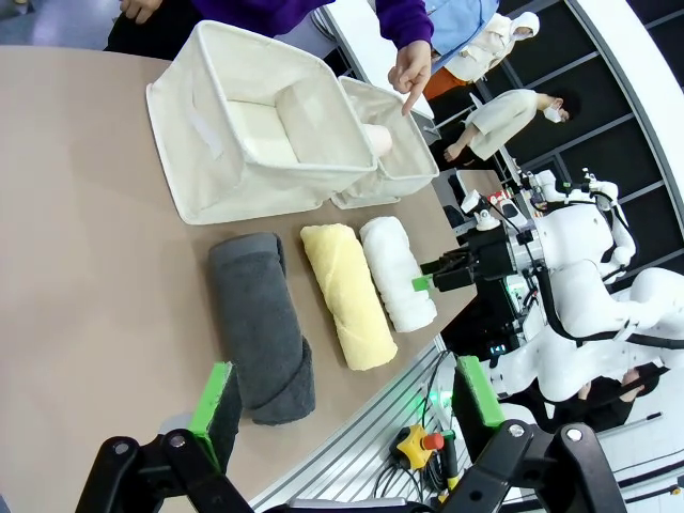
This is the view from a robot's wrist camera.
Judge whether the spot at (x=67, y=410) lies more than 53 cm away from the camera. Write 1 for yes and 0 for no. 0
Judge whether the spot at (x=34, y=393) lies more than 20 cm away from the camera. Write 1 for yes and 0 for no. 1
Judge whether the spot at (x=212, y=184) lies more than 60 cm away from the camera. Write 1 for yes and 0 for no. 0
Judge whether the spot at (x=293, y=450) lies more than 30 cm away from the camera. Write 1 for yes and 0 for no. 1
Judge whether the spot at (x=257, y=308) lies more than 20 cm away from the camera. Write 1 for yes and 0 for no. 1
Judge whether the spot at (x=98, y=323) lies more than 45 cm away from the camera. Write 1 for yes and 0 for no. 0
